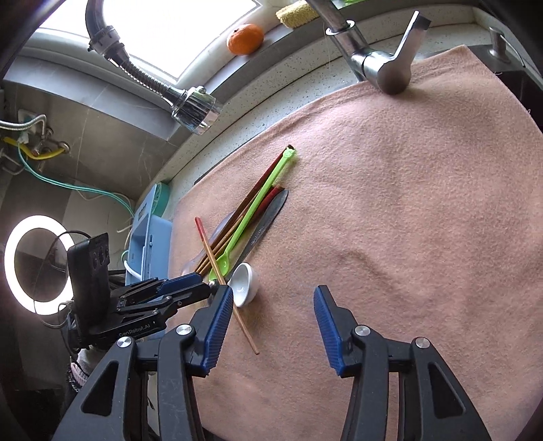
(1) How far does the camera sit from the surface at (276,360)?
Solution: about 0.16 m
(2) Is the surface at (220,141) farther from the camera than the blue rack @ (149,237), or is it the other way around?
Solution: the surface at (220,141)
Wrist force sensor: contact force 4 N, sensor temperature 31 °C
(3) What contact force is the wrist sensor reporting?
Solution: 4 N
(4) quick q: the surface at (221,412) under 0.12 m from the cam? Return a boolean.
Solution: false
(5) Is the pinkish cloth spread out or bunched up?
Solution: The cloth is spread out over the surface.
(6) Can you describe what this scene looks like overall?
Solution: A pinkish-brown cloth covers a surface beside a metal faucet, with a group of utensils and chopstick-like sticks and a small white cup on it. Black gripper fingers reach in from the bottom, and another black robot gripper is at the left. A bright ring light, some cables and a blue plastic item are also on the left side.
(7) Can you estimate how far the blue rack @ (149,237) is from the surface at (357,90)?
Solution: about 0.40 m
